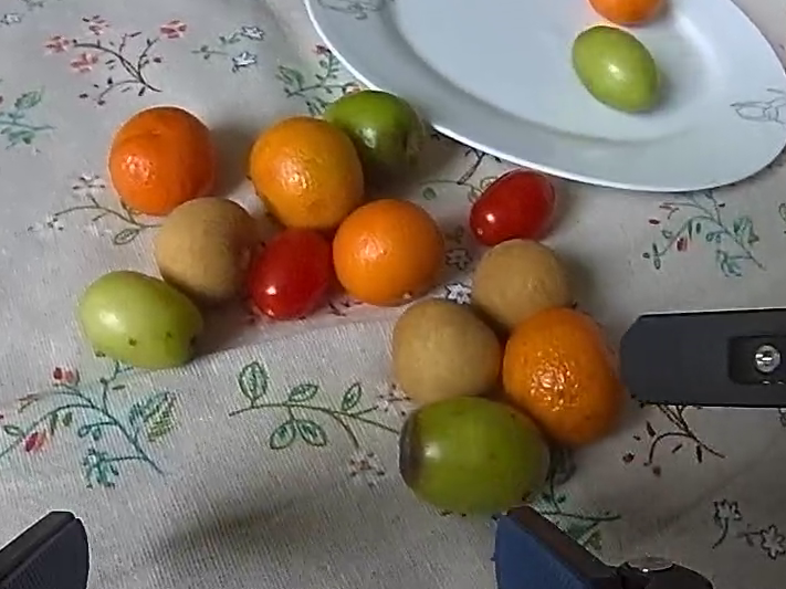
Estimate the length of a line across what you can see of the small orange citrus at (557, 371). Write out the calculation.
True size ≈ 3.4 cm
Edges: (528, 317), (595, 438)
Apparent size = √((595 − 528)² + (438 − 317)²) = 138 px
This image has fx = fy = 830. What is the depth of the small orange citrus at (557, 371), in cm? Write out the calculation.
Distance = focal length × true size ÷ apparent size = 830 × 3.4 ÷ 138 = 20.4 cm
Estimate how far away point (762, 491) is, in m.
0.20
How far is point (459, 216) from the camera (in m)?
0.26
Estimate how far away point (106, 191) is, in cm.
25.4
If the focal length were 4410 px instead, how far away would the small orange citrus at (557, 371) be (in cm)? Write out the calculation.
Distance = focal length × true size ÷ apparent size = 4410 × 3.4 ÷ 138 = 108.7 cm
